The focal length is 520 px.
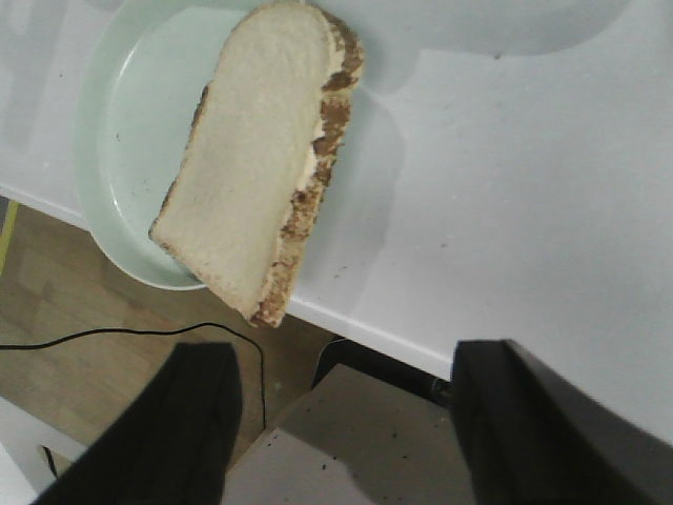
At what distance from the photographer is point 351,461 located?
2.216 feet

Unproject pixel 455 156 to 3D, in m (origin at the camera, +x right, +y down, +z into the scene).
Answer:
(0.056, -0.038, 0.237)

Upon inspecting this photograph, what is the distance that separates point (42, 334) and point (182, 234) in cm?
163.3

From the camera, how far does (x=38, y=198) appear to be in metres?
0.383

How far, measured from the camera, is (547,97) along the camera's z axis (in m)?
0.222

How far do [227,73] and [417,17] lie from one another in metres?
0.098

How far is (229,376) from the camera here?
0.105 metres

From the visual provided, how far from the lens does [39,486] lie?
16.99 inches

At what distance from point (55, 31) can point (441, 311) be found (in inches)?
13.82

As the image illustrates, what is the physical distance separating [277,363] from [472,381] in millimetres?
1190

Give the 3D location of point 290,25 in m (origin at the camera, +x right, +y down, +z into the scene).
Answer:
(-0.019, -0.097, 0.235)

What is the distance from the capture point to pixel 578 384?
0.207m

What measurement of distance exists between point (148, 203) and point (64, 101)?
0.399ft

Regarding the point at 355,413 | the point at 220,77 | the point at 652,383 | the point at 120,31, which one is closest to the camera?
the point at 652,383

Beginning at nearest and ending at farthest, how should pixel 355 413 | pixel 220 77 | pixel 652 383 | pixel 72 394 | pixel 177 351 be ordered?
pixel 177 351 < pixel 652 383 < pixel 220 77 < pixel 355 413 < pixel 72 394

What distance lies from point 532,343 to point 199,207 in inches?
6.76

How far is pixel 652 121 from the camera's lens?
0.203 metres

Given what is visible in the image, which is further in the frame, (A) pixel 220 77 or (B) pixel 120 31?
(B) pixel 120 31

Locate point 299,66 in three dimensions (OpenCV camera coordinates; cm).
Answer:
(-1.5, -7.6, 22.7)

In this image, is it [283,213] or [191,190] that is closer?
[283,213]

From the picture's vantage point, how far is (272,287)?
0.221 m

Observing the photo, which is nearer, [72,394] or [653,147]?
[653,147]

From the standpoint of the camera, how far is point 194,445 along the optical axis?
0.082 m
